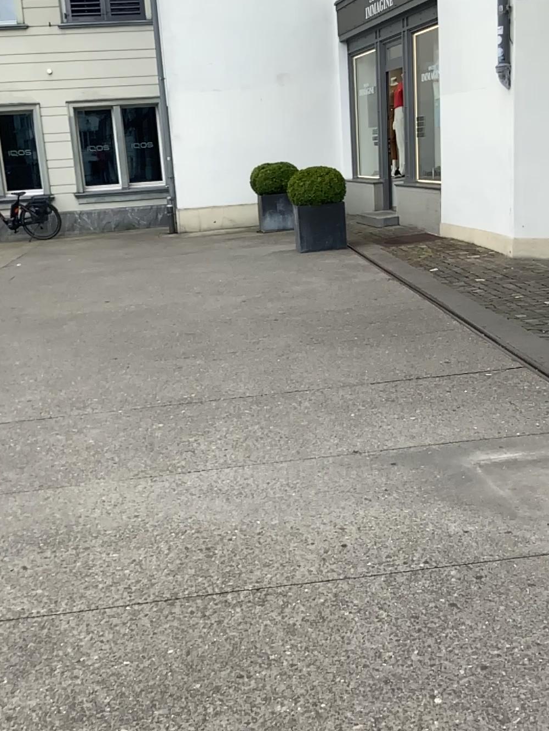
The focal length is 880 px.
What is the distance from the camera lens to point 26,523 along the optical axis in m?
3.50

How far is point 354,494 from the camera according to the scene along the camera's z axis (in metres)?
3.53

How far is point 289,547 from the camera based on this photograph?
3120 millimetres

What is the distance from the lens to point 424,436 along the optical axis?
408cm

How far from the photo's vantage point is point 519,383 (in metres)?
4.71

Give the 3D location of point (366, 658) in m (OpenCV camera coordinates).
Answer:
(0.25, 0.80, 2.41)

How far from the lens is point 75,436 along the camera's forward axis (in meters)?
4.54

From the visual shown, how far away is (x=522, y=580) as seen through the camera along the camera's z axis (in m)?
2.73

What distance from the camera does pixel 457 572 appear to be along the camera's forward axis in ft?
9.27

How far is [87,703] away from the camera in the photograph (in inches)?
91.2

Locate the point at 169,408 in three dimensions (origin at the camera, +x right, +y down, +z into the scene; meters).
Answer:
(-0.59, 0.24, 4.91)

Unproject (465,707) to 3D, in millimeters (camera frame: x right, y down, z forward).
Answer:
(468, 839, 2172)

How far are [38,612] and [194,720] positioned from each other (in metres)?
0.80
